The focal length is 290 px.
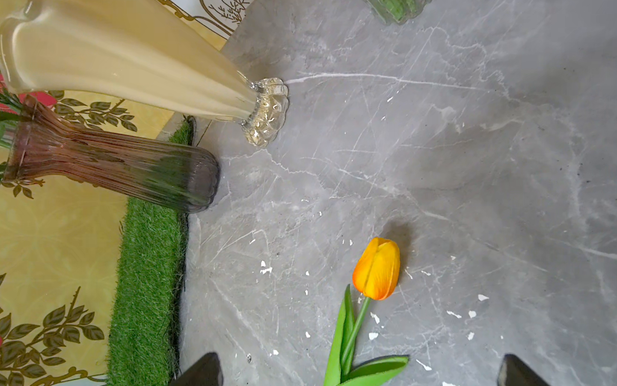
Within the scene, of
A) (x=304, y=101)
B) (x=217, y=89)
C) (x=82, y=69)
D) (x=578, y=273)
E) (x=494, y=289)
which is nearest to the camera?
(x=578, y=273)

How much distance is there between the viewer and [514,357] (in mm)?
78

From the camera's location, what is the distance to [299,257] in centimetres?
31.6

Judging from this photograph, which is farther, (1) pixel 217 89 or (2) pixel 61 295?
(2) pixel 61 295

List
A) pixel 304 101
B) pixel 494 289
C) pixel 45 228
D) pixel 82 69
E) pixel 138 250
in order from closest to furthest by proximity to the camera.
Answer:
pixel 494 289 → pixel 82 69 → pixel 304 101 → pixel 138 250 → pixel 45 228

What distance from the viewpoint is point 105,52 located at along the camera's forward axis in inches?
10.73

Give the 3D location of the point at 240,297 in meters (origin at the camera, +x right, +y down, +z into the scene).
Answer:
(-0.082, 0.125, 0.382)

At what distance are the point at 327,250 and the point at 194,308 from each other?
10.92 inches

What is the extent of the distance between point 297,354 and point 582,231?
26.0cm

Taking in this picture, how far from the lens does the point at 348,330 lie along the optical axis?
246mm

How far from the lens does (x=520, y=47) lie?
0.634 feet

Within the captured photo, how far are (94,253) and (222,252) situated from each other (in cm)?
50.9

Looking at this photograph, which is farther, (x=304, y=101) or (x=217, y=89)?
(x=304, y=101)

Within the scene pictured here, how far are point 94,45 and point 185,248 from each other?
33.5cm

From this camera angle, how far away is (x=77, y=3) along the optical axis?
25.3 centimetres

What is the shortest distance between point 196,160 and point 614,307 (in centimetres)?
49.4

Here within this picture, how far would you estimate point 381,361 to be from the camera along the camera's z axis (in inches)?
8.64

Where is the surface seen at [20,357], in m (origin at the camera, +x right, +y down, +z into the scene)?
(-0.533, 0.291, 0.634)

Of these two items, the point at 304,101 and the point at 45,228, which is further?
the point at 45,228

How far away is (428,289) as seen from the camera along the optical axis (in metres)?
0.205

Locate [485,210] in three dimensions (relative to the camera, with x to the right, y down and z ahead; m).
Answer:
(0.127, 0.011, 0.187)

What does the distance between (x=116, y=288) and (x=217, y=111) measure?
61.6 cm

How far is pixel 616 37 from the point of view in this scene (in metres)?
0.152
